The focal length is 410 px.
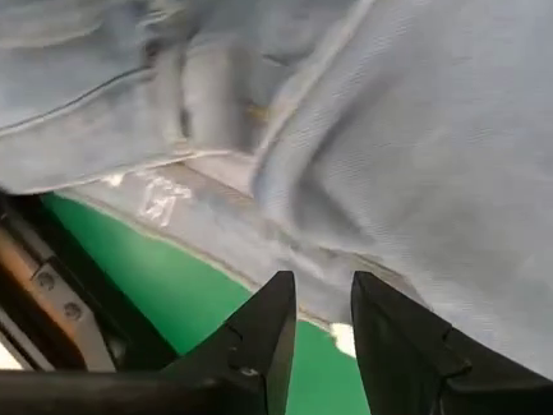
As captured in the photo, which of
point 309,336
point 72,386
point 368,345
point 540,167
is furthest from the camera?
point 309,336

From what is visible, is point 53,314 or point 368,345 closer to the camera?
point 368,345

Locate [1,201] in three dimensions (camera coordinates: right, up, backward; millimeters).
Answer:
(-137, 3, -203)

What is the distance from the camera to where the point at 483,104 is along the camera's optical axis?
0.138m

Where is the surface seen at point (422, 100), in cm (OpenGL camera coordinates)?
(4.9, 3.6, -14.0)

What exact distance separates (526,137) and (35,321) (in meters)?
0.232

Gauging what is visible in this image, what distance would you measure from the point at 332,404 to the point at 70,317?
0.136m

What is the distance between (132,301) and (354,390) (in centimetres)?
12.0

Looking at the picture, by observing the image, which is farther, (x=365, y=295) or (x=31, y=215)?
(x=31, y=215)

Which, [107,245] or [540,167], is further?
[107,245]

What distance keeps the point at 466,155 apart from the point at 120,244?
0.159 m

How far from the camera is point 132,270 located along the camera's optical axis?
0.205 meters

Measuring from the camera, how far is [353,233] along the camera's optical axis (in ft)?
0.497

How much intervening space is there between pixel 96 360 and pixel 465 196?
17.8cm

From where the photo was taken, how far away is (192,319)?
205 mm

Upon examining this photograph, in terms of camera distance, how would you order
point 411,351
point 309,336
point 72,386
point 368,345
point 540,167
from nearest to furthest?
point 72,386, point 411,351, point 368,345, point 540,167, point 309,336

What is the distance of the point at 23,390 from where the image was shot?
35 millimetres

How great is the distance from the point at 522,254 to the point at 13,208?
22.4 centimetres

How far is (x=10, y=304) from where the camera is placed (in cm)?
20.7

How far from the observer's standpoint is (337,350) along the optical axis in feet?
0.643

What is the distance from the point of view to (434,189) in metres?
0.144

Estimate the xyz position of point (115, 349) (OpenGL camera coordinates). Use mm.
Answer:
(-78, -68, -196)

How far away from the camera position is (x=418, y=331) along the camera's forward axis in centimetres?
7.1
